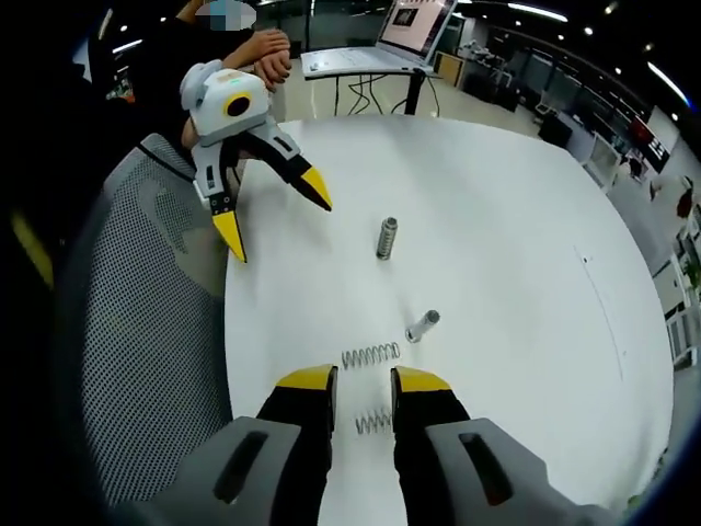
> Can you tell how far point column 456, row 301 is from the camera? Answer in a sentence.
The distance from the camera to point column 456, row 301 is 0.239 m.
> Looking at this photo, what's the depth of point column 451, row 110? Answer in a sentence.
From the lens, point column 451, row 110 is about 2.315 m away.
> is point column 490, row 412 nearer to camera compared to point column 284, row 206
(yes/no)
yes
